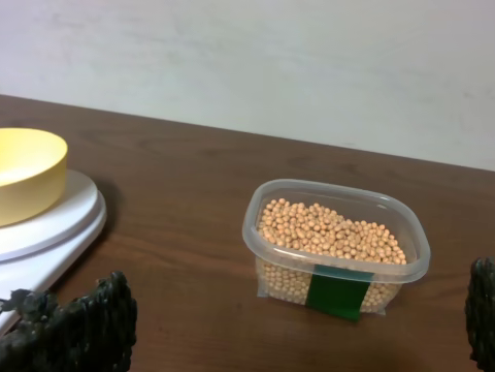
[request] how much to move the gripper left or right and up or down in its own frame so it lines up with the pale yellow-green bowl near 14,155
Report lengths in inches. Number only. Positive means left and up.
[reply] [+11.0, -1.6]
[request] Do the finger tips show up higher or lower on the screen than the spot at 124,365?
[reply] higher
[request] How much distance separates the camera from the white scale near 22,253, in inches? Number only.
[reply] 10.5
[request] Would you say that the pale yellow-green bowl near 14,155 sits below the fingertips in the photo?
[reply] no
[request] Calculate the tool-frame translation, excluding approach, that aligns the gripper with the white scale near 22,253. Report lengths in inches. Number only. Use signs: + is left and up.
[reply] [+8.6, -3.6]
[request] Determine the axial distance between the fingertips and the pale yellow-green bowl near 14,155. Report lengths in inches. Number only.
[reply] 9.4
